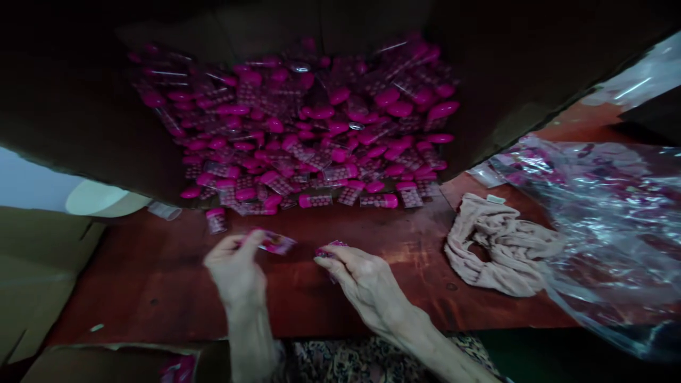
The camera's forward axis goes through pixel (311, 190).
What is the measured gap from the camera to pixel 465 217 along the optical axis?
296 mm

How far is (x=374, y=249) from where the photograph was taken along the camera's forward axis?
0.293 meters

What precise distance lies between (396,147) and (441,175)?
11.8 cm

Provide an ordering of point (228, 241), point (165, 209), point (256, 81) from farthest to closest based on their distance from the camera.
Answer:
point (165, 209), point (256, 81), point (228, 241)

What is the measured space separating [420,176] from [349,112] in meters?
0.208

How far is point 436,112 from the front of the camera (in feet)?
0.870

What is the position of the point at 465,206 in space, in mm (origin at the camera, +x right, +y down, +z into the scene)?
(284, 39, 310)

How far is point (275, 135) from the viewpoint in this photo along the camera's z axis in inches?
14.37

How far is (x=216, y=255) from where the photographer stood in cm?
20.6

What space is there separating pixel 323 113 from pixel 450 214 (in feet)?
1.148

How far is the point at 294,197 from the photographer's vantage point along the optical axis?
0.354 metres

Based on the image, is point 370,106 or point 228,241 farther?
point 370,106

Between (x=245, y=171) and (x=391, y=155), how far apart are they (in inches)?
12.08

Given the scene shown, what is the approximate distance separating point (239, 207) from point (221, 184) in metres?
0.075

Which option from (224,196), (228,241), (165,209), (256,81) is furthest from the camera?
(165,209)

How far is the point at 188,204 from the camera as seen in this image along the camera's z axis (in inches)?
14.13

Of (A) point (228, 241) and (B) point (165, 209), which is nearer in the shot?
(A) point (228, 241)

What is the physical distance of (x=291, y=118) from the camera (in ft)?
1.137

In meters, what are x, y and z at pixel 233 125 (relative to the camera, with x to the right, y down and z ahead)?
(-0.144, -0.160, 0.309)

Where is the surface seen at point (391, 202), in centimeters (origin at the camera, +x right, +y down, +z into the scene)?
(15.4, 3.2, 32.3)

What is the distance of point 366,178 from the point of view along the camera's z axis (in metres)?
0.357

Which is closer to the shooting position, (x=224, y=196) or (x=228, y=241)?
(x=228, y=241)

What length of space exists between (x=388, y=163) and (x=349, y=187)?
108mm
